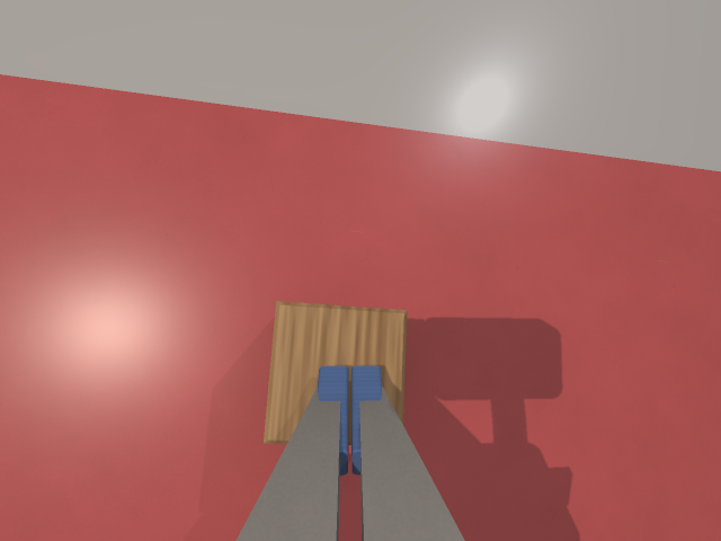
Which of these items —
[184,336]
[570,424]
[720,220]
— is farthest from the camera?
[720,220]

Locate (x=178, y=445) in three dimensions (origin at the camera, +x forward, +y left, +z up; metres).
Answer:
(0.176, 0.076, -0.073)

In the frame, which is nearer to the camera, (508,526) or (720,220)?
(508,526)

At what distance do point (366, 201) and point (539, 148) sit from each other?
3.96 inches

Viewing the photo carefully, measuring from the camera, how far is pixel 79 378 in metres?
0.17

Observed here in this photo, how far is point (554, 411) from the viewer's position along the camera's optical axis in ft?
0.67

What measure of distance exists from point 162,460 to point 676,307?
262mm

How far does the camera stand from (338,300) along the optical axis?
19.6 centimetres

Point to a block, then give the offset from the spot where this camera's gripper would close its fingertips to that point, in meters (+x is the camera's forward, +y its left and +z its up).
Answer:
[329,345], offset (0.004, 0.007, 0.010)

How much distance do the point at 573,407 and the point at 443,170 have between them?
13.4cm

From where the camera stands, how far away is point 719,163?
0.806 feet

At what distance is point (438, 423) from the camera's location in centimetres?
19.5

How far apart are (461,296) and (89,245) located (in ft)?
0.56

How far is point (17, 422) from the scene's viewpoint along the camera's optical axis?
0.17 meters

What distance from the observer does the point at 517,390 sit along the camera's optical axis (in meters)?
0.20

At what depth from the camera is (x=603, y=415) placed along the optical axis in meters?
0.21

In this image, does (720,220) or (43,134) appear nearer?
(43,134)

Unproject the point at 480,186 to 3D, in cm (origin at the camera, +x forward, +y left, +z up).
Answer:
(21.8, -6.2, 4.3)
